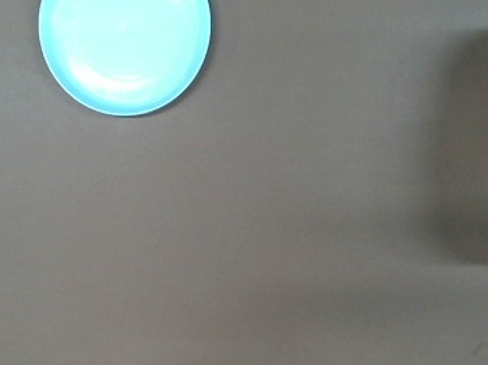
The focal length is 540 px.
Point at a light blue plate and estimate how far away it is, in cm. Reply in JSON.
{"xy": [123, 16], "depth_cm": 58.4}
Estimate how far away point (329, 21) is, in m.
0.579
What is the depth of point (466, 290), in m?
0.627
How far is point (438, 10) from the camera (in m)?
0.570
